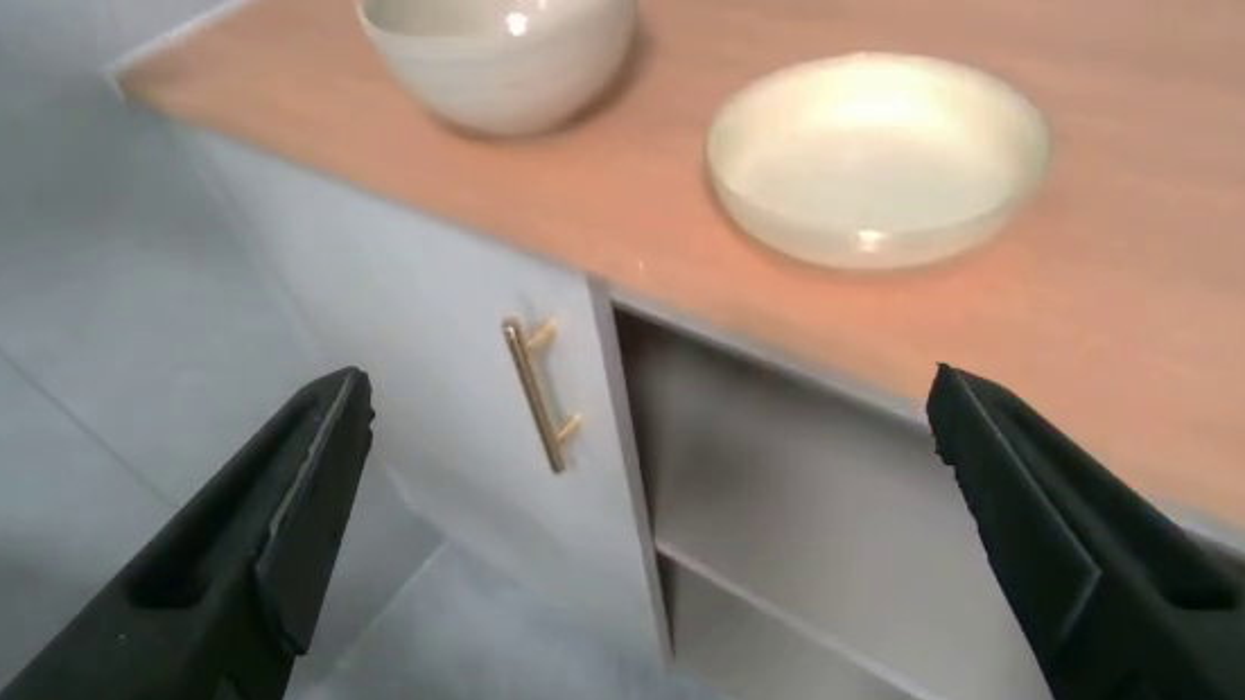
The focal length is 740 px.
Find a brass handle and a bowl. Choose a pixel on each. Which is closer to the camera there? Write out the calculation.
Brass handle: at (525, 342), depth ≈ 42.4 cm
Bowl: at (505, 64), depth ≈ 32.8 cm
Comparison: 32.8 < 42.4
Closer: bowl
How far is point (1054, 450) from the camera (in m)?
0.10
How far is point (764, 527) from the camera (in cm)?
63.8
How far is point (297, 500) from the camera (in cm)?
9.0
